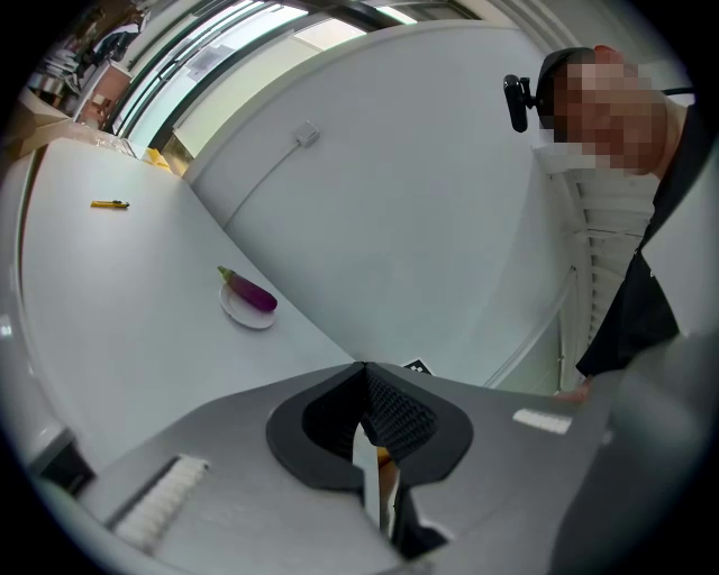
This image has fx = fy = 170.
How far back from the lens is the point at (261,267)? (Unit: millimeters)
Around 668 millimeters
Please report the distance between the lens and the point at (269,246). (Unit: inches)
Around 25.7 inches
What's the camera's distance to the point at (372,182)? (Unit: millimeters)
Around 641 millimeters
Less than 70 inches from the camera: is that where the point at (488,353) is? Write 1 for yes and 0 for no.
1
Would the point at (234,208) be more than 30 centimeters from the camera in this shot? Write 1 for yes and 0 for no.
1
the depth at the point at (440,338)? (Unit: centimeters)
Around 87.0 centimeters
